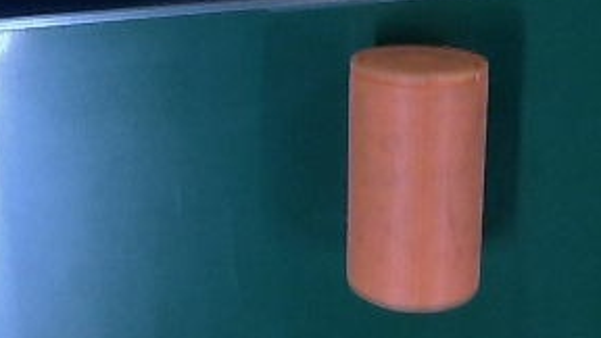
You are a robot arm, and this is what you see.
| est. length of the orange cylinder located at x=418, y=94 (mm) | 90 |
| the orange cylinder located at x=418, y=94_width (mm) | 45 |
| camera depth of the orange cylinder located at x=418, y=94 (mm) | 314 |
